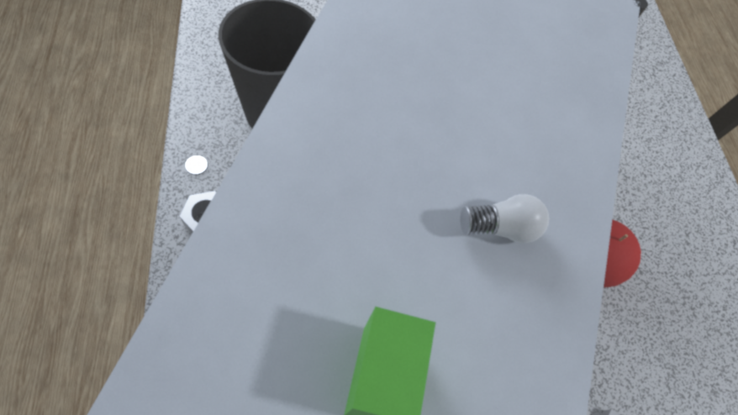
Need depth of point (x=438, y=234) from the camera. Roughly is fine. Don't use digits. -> Thirty centimetres
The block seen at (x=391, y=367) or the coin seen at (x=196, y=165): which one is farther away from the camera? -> The coin
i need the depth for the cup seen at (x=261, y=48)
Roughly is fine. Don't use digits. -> Fifty centimetres
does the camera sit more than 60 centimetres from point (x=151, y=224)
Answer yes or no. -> Yes
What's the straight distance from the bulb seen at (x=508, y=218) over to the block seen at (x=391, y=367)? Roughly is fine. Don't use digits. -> Eleven centimetres
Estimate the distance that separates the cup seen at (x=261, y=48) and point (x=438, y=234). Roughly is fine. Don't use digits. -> Thirty centimetres
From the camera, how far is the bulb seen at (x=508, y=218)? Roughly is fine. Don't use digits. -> Twenty-eight centimetres
